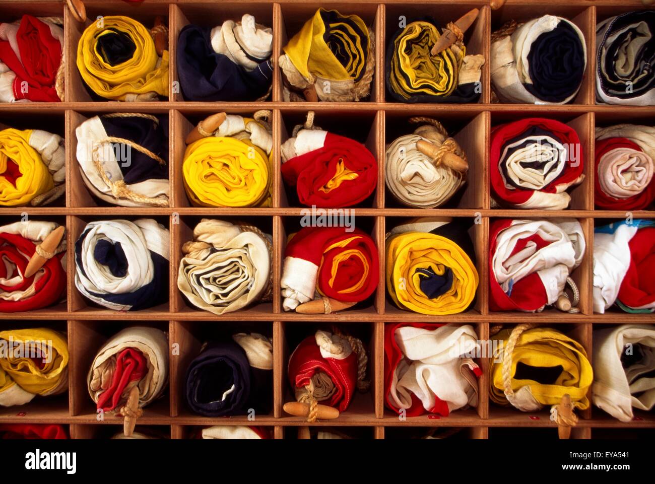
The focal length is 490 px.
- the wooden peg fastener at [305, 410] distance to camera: 0.669 m.
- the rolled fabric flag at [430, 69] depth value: 0.708 m.
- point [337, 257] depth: 0.693 m.
